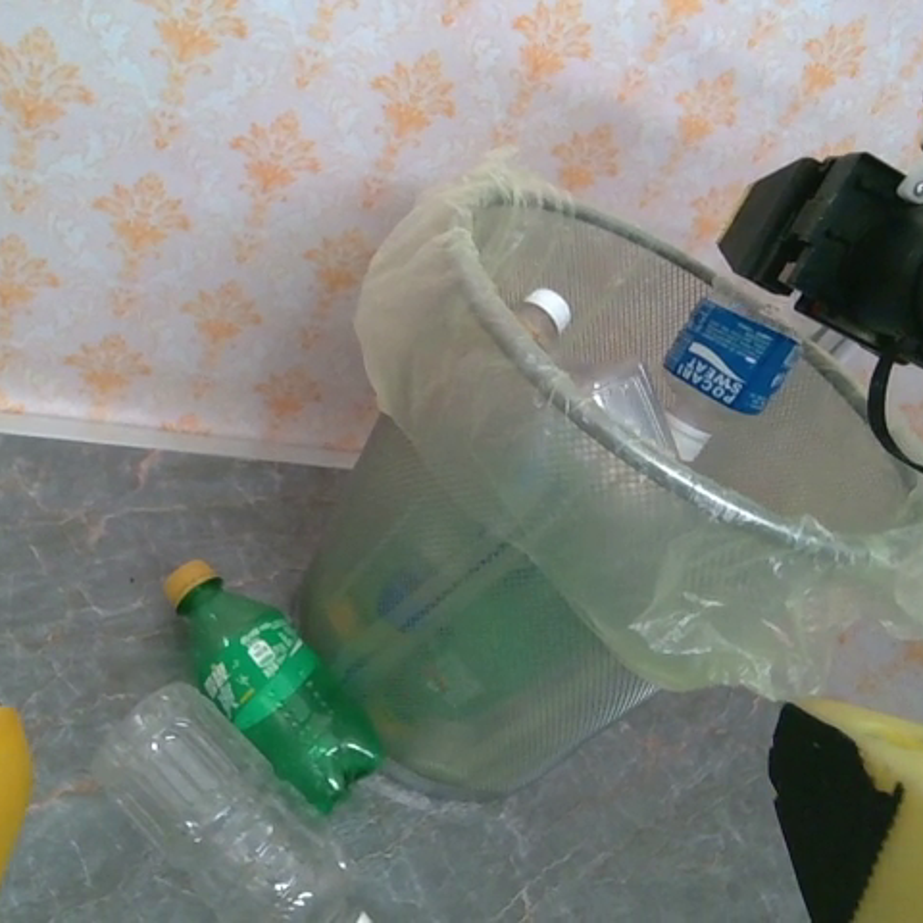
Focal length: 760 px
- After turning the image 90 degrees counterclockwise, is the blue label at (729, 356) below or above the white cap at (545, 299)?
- above
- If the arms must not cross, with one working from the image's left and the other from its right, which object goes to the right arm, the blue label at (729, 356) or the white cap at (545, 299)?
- the blue label
